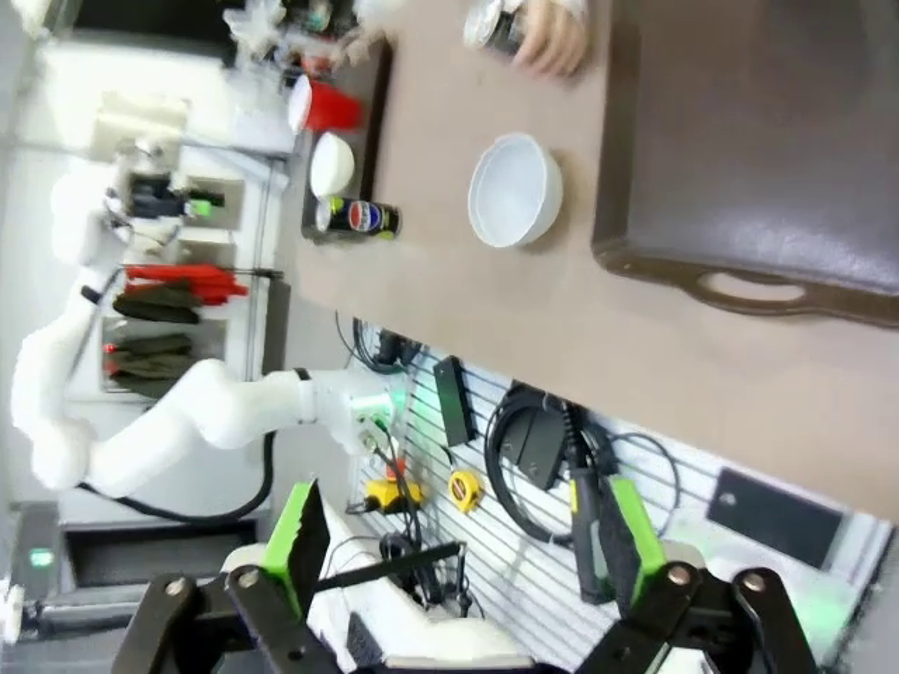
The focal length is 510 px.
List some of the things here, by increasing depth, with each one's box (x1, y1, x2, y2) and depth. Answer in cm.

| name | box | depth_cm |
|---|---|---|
| brown plastic tray | [593, 0, 899, 327] | 31.6 |
| black soda can | [465, 0, 525, 56] | 38.7 |
| white bowl | [468, 133, 563, 249] | 52.4 |
| black soda can | [316, 197, 400, 239] | 68.1 |
| red cup | [288, 76, 362, 132] | 77.1 |
| brown plastic tray | [299, 39, 393, 244] | 80.7 |
| white bowl | [309, 132, 355, 199] | 80.9 |
| yellow tape measure | [448, 470, 483, 514] | 81.6 |
| red cloth | [125, 264, 249, 306] | 379.6 |

